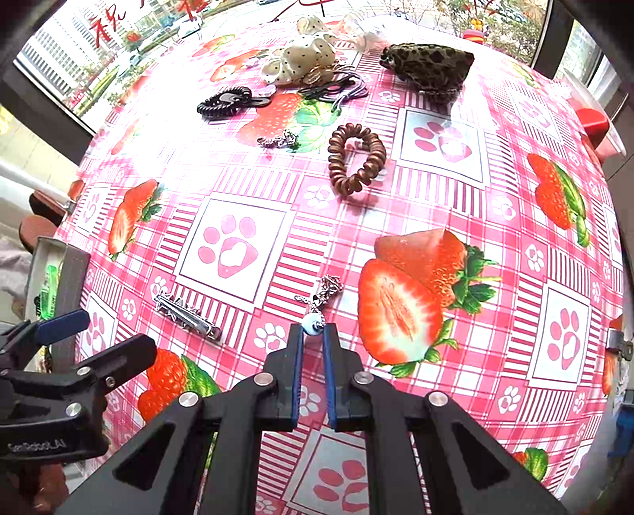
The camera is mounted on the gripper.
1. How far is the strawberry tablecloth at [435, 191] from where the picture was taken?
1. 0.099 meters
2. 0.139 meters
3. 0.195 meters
2
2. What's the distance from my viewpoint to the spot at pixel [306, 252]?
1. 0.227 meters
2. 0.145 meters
2
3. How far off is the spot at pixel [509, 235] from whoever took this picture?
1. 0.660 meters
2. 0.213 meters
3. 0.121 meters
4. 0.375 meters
3
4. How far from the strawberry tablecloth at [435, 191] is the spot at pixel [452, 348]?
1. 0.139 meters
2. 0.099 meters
2
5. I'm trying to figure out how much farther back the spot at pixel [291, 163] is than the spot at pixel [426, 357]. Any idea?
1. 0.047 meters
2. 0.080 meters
1
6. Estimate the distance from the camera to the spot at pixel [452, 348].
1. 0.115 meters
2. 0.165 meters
1
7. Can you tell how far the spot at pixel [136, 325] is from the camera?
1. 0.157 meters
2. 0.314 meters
1
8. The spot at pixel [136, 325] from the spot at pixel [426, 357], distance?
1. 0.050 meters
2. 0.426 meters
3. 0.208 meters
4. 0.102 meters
3
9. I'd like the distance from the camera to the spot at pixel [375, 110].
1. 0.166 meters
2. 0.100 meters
1
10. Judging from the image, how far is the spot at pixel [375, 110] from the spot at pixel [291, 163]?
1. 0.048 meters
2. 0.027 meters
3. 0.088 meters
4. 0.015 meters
3
